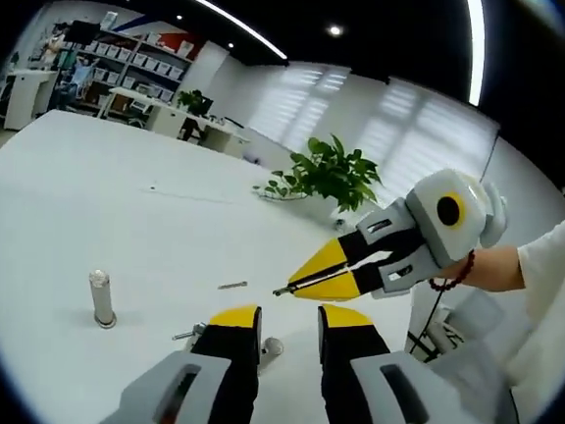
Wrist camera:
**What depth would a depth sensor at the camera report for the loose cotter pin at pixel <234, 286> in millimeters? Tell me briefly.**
The distance between the lens and the loose cotter pin at pixel <234, 286> is 295 millimetres.

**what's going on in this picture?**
a gripper with yellow-tipped fingers is over a white table with a few small metal parts, while a second yellow-tipped gripper reaches in from the right near someone's arm.

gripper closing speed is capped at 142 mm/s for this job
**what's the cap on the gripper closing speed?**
142 mm/s

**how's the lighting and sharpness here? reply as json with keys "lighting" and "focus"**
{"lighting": "bright, with ceiling strip lights and light from the windows", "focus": "a bit soft overall"}

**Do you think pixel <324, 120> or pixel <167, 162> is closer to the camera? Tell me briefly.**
Comparing pixel <324, 120> and pixel <167, 162>, the smaller distance from the camera belongs to pixel <167, 162>.

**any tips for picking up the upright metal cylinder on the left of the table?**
close the fingers gently around its sides and lift straight up so it doesn't tip over.

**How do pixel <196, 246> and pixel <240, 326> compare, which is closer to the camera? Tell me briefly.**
Of pixel <196, 246> and pixel <240, 326>, the one in front from the camera's view is pixel <240, 326>.

